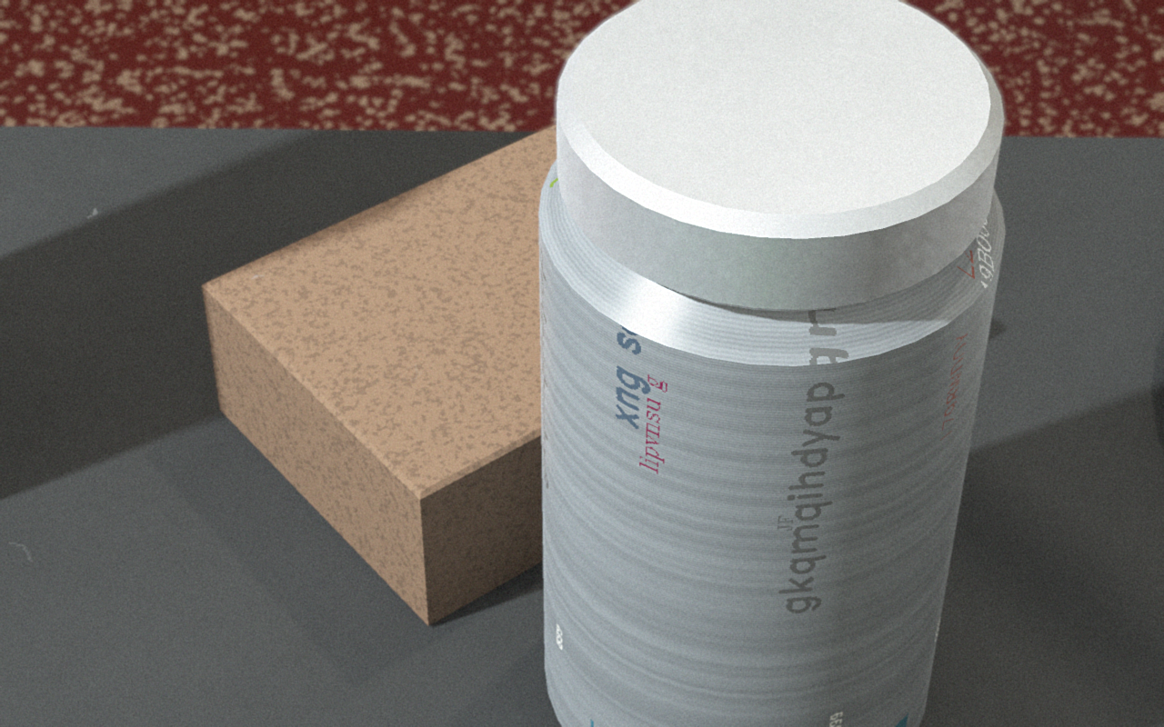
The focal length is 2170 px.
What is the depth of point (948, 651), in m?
0.36
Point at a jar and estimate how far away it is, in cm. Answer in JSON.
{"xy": [760, 359], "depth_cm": 26.6}
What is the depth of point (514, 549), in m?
0.37
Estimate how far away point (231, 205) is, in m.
0.45
